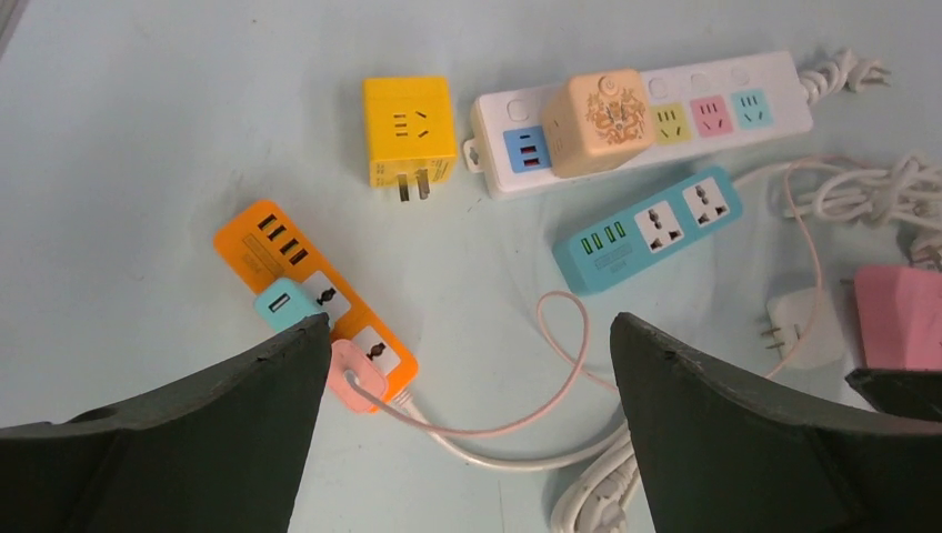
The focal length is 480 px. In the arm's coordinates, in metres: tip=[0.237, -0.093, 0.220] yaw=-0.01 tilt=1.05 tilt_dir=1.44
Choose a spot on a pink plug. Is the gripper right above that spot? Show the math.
Pink plug: at (348, 358)
Spot straight below the gripper: (414, 339)
Gap right in the picture ≈ -0.043 m
Gap up in the picture ≈ -0.011 m
Picture right, in the arm's axes = (cos(yaw), sin(yaw)) = (cos(-0.01), sin(-0.01)) = (1.000, -0.010)
Picture up, in the arm's axes = (-sin(yaw), cos(yaw)) = (0.010, 1.000)
Move = gap right × picture right + gap up × picture up = -0.043 × (1.000, -0.010) + (-0.011) × (0.010, 1.000) = (-0.043, -0.011) m
New position = tip + move = (0.237, -0.093) + (-0.043, -0.011) = (0.194, -0.104) m
Length of the move = √((-0.043)² + (-0.011)²) = 0.044 m
Lined up (within 0.02 m)? 0.044 ≥ 0.02, so no
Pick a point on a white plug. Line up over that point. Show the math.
White plug: at (822, 350)
Spot straight below the gripper: (414, 339)
Gap right in the picture ≈ 0.349 m
Gap up in the picture ≈ -0.010 m
Picture right, in the arm's axes = (cos(yaw), sin(yaw)) = (cos(-0.01), sin(-0.01)) = (1.000, -0.010)
Picture up, in the arm's axes = (-sin(yaw), cos(yaw)) = (0.010, 1.000)
Move = gap right × picture right + gap up × picture up = 0.349 × (1.000, -0.010) + (-0.010) × (0.010, 1.000) = (0.349, -0.013) m
New position = tip + move = (0.237, -0.093) + (0.349, -0.013) = (0.586, -0.106) m
Length of the move = √(0.349² + (-0.013)²) = 0.349 m
Lined up to begin with (within 0.02 m)? 0.349 ≥ 0.02, so no
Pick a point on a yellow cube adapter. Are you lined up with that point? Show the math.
Yellow cube adapter: at (407, 102)
Spot straight below the gripper: (414, 339)
Gap right in the picture ≈ -0.013 m
Gap up in the picture ≈ 0.155 m
Picture right, in the arm's axes = (cos(yaw), sin(yaw)) = (cos(-0.01), sin(-0.01)) = (1.000, -0.010)
Picture up, in the arm's axes = (-sin(yaw), cos(yaw)) = (0.010, 1.000)
Move = gap right × picture right + gap up × picture up = -0.013 × (1.000, -0.010) + 0.155 × (0.010, 1.000) = (-0.011, 0.155) m
New position = tip + move = (0.237, -0.093) + (-0.011, 0.155) = (0.226, 0.062) m
Length of the move = √((-0.011)² + 0.155²) = 0.155 m
Lined up (within 0.02 m)? 0.155 ≥ 0.02, so no
